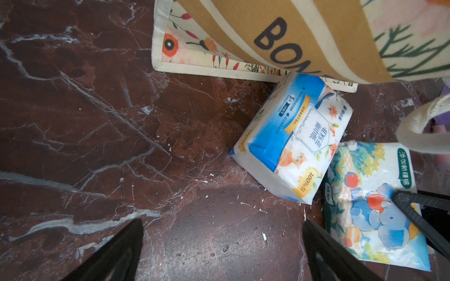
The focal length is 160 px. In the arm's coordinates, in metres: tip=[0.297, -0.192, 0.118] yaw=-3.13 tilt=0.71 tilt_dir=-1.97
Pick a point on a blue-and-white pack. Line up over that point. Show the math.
Blue-and-white pack: pixel (285, 148)
Where the gripper would land: (196, 198)
Error right in the picture ~ 0.077 m
Error up in the picture ~ 0.052 m
Picture right, in the arm's axes = (cos(yaw), sin(yaw)) = (cos(-3.13), sin(-3.13)) = (-1.000, -0.012)
Picture up, in the arm's axes = (-sin(yaw), cos(yaw)) = (0.012, -1.000)
Move = error right * picture right + error up * picture up = 0.077 * (-1.000, -0.012) + 0.052 * (0.012, -1.000) = (-0.076, -0.053) m
Goal = tip + move = (0.297, -0.192) + (-0.076, -0.053) = (0.221, -0.245) m
Distance to move = sqrt((-0.076)**2 + (-0.053)**2) = 0.093 m
Lined up already (within 0.02 m)? 0.093 >= 0.02, so no
